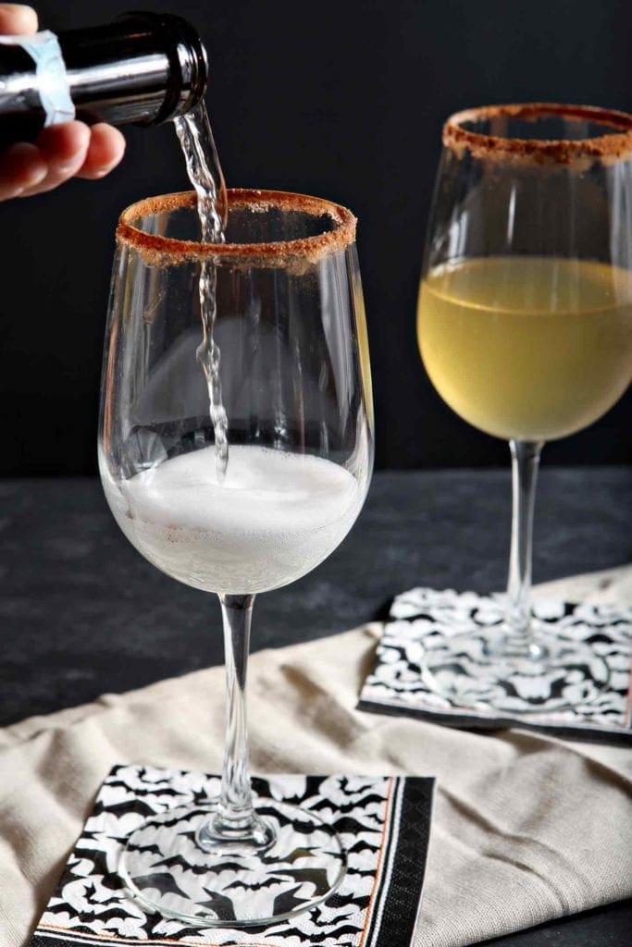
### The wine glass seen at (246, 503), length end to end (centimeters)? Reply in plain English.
21.6 cm, roughly.

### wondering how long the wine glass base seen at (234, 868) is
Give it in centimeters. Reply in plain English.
7.2 cm.

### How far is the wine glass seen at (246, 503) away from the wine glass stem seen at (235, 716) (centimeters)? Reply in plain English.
Roughly 9.6 cm in a straight line.

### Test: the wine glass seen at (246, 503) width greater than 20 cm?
nope

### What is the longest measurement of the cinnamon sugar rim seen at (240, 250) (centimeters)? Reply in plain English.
6.9 cm.

